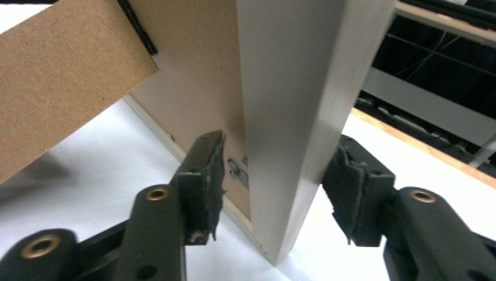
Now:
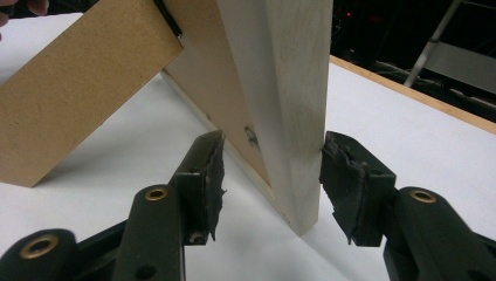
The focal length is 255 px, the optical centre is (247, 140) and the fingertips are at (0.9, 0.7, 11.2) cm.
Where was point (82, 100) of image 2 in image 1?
[16, 124]
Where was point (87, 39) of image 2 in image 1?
[29, 50]
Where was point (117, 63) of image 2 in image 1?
[71, 82]
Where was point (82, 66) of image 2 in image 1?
[19, 82]
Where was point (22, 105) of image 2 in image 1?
out of view
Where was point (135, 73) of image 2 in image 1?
[95, 94]
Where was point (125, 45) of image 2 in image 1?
[84, 61]
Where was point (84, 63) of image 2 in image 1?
[23, 80]
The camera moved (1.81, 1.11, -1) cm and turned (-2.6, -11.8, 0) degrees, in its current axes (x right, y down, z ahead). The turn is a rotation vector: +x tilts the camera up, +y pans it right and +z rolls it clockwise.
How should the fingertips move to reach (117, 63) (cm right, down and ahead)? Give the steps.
Match in image 1: (71, 82)
Lens distortion: small
With the camera's turn undone = (71, 82) rotated by (2.6, 11.8, 0) degrees = (138, 77)
Parallax in x = 138 - 117 = 21 px
Pixels from centre = 138 - 247 = -109 px
Depth = (focal length * move right - pixels from centre * move ahead) / parallax = (255 * 1.81 - (-109) * (-1)) / 21 = (461.55 - 109) / 21 = 352.55 / 21 = 16.8 cm
Right of the camera = (x - centre x) * depth / focal length = (117 - 247) * 16.8 / 255 = -8.6 cm
Down from the camera = (y - centre y) * depth / focal length = (63 - 140) * 16.8 / 255 = -5.1 cm
From the fingertips = (right, down, depth) - fingertips = (-8.6, -5.1, 16.8) - (0.9, 0.7, 11.2) = (-9.5, -5.8, 5.6) cm
If I closed now, would that point be between the fingertips? no
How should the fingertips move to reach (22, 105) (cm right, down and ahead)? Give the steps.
Match in image 1: out of view, so can't triangulate
Estimated depth: about 16.6 cm
Right of the camera: about -14.8 cm
Down from the camera: about -2.3 cm
From the fingertips = (right, down, depth) - fingertips = (-14.8, -2.3, 16.6) - (0.9, 0.7, 11.2) = (-15.7, -3.0, 5.4) cm
If I closed now, would that point be between the fingertips? no
